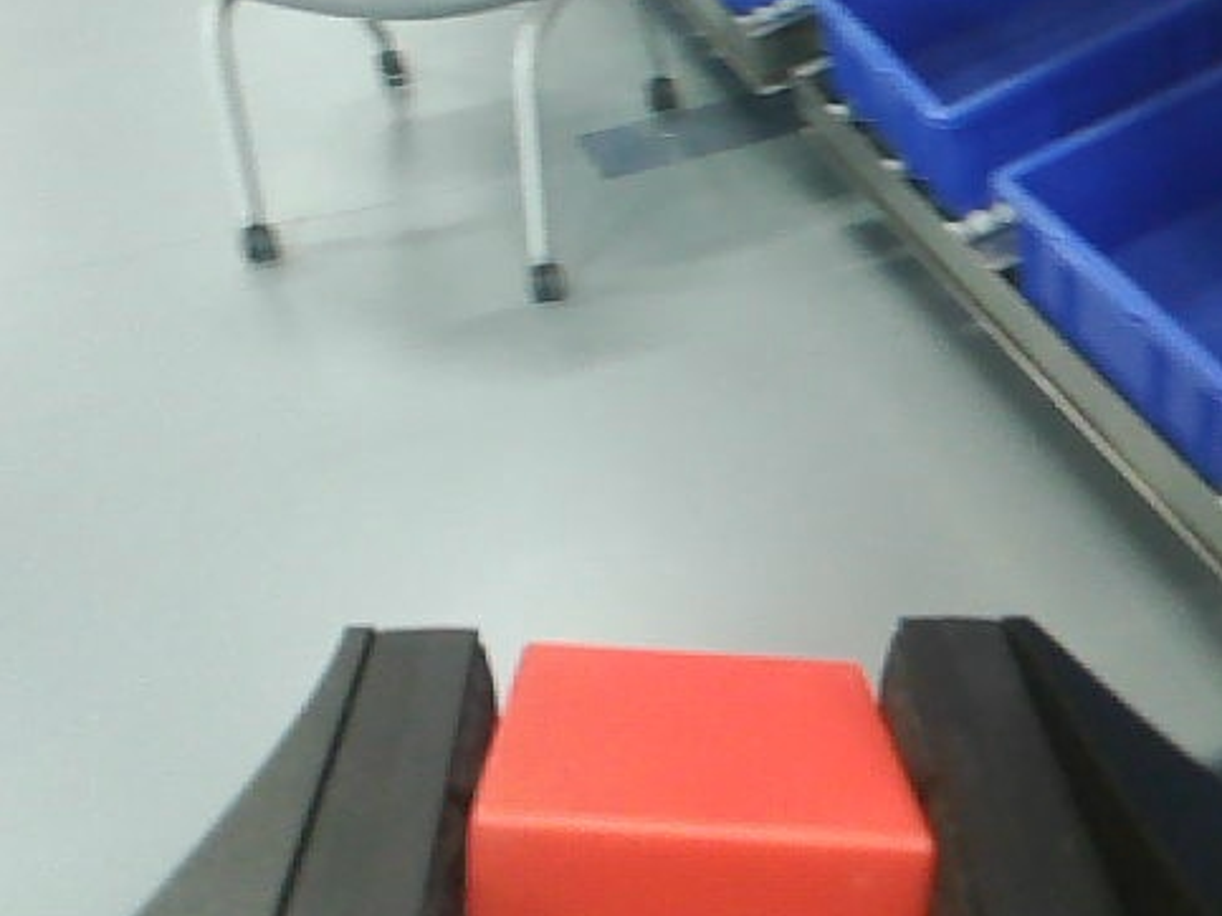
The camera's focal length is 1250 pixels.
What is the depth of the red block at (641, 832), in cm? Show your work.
Physical span ≈ 3.4 cm
Edges: (471, 832), (927, 832)
Apparent span = 927 - 471 = 456 px
Depth = focal length * physical span / apparent span = 1250 * 3.4 / 456 = 9.3 cm
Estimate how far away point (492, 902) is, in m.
0.09
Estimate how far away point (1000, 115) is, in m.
1.32
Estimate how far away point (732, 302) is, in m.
1.66
